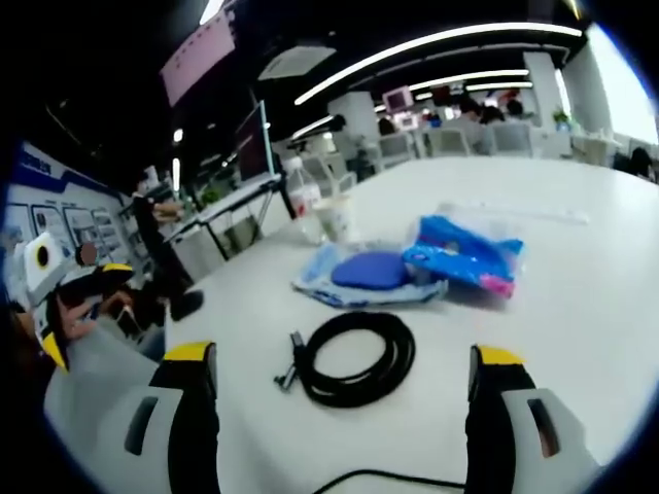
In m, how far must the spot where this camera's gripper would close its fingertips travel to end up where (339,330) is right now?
0.097

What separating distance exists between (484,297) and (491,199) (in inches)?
11.87

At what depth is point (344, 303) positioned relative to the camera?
256mm

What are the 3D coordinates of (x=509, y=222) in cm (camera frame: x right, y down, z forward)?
(28.5, -4.8, 28.6)

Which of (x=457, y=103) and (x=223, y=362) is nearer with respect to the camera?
(x=223, y=362)

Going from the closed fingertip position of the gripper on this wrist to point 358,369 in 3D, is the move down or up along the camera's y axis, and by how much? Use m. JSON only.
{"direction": "down", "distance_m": 0.051}

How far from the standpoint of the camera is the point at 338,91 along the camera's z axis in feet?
14.141

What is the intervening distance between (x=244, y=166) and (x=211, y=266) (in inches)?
48.55

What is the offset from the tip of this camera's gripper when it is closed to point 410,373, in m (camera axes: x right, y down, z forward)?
(0.048, 0.047, 0.028)

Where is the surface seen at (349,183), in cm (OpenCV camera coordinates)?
(9.9, -69.4, 217.8)

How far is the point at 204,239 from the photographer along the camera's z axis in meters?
1.551

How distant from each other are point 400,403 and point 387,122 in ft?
9.445

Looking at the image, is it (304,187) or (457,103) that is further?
(457,103)

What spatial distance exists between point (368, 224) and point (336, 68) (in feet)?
14.948

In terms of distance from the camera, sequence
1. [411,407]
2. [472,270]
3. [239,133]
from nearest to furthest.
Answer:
[411,407] → [472,270] → [239,133]

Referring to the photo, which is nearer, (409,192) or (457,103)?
(409,192)

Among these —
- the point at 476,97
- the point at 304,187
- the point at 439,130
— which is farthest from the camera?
the point at 476,97

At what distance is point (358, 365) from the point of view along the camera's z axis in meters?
0.178

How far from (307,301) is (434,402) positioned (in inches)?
8.21

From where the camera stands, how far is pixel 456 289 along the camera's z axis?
0.218 metres

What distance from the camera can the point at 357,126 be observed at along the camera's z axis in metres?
4.724

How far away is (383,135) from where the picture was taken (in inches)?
98.15

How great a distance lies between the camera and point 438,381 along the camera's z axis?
0.139 metres

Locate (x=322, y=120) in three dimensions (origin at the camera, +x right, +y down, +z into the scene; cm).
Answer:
(-43.0, -325.4, 475.7)

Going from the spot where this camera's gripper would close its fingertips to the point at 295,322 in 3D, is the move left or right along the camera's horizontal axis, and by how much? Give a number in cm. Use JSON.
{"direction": "left", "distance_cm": 6.8}

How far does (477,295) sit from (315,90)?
209.22 inches

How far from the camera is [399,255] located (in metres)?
0.292
